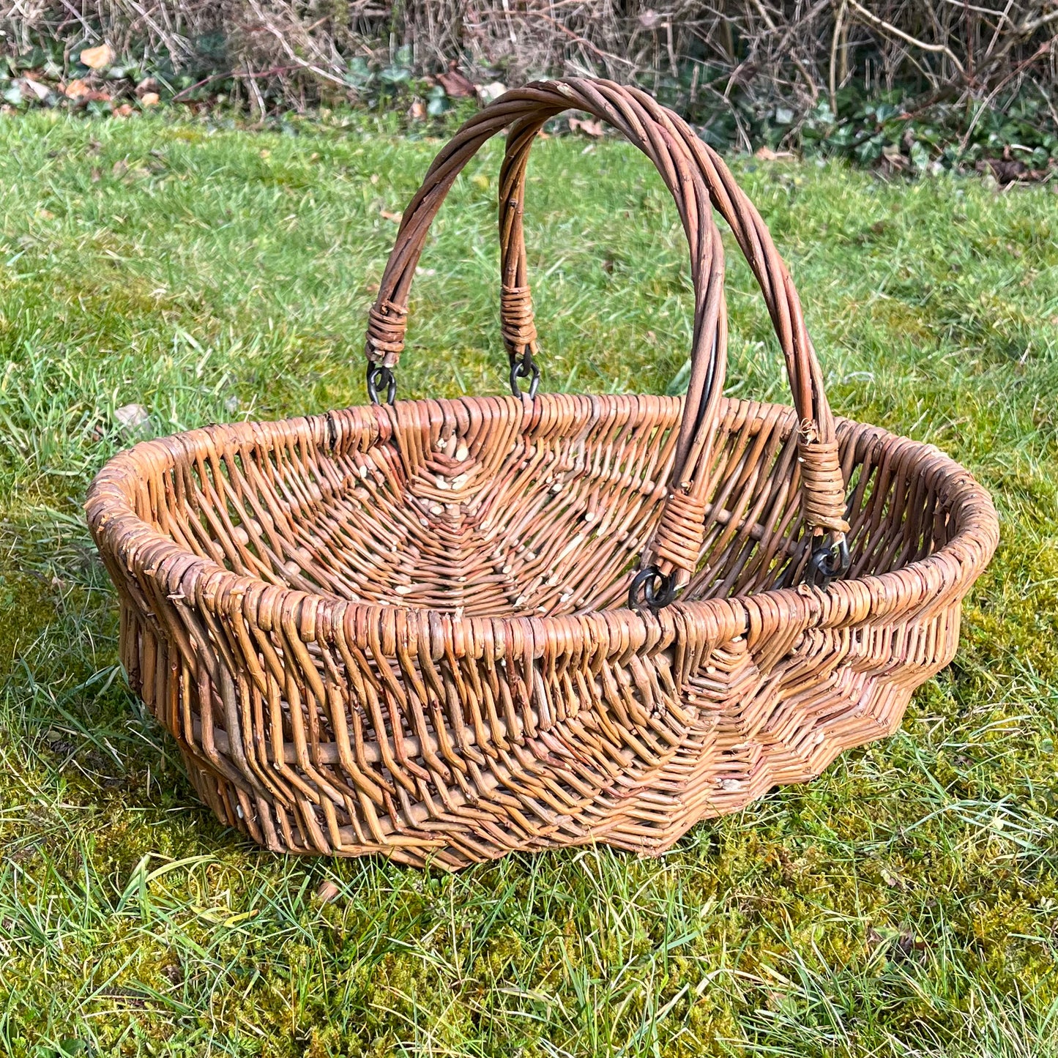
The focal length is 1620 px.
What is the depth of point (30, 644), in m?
1.034
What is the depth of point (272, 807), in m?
0.831
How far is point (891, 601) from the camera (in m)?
0.825
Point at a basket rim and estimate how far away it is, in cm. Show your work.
Location: (637, 627)
Opposite edges: (91, 520), (986, 564)
Span in the image = sqrt((986 - 91)**2 + (564 - 520)**2) = 896 px
Actual span ~ 45.2 cm
Distance = focal length * actual span / span in the image = 1620 * 45.2 / 896 = 81.7 cm
